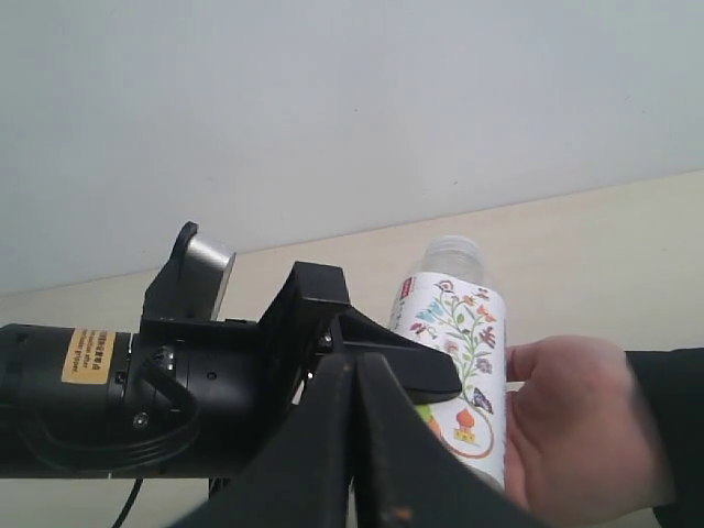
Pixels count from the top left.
(1) how far apart the pale wall at column 330, row 111 and point column 402, row 223
I need it in centimeters.
Solution: ~15.6 cm
(2) Give the depth of point column 286, row 260 relative to the camera. I need it in centimeters.
Solution: ~64.3 cm
(3) What's the camera's distance to the pale wall at column 330, row 111 (centimeters)?
Solution: ~55.2 cm
(4) So how far is point column 286, row 260 from point column 275, row 158 (centimeters)?
Solution: ~12.2 cm
(5) Tell which is farther away: point column 328, row 133 or point column 112, row 509.
Solution: point column 328, row 133
(6) Report the depth value at point column 275, row 158. I need it in centimeters.
Solution: ~59.8 cm
(7) Depth-wise, point column 140, row 155 or point column 349, row 57: which comes first?
Solution: point column 349, row 57
(8) Please report the distance between the lens and point column 402, row 223. I need it in centimeters.
Solution: ~62.6 cm
